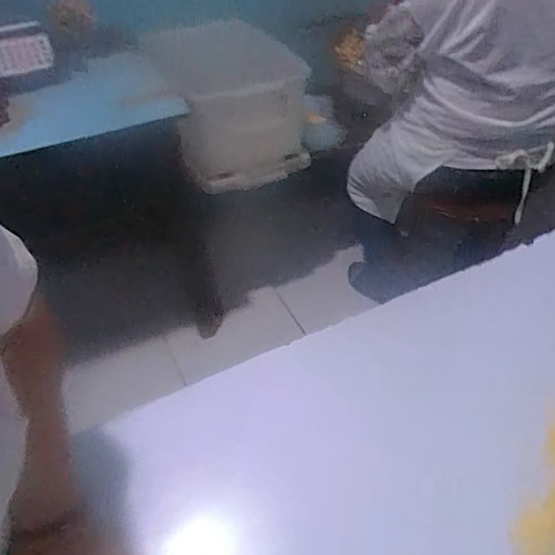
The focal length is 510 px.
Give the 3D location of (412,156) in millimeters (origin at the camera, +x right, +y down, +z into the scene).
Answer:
(321, -286, 1198)

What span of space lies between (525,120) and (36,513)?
1103 millimetres

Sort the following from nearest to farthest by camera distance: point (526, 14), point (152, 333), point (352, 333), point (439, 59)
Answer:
1. point (352, 333)
2. point (526, 14)
3. point (439, 59)
4. point (152, 333)

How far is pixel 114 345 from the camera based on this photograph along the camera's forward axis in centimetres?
156.3

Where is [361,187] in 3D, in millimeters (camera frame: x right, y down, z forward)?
(246, -263, 1486)

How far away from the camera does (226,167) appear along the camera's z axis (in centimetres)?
137.0

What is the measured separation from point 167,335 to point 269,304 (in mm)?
369

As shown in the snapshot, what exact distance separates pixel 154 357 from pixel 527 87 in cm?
123.2

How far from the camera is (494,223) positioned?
1.364 m

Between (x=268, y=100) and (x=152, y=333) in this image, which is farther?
(x=152, y=333)

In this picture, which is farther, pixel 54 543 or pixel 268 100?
pixel 268 100

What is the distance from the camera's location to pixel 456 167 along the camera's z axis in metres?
1.141

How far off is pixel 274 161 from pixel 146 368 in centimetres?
74.1

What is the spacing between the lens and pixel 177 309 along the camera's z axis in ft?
5.394

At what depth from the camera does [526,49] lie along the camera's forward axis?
98.7cm

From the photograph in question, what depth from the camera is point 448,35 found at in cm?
98.7

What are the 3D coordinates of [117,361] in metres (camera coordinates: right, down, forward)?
(-0.491, 0.259, 1.558)

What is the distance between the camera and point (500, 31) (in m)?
0.954

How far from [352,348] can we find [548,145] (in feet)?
2.629

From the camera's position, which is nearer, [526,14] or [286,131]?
[526,14]

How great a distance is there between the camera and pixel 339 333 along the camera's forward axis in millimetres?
649

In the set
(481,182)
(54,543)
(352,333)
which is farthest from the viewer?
(481,182)

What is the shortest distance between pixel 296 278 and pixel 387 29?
98.1 cm
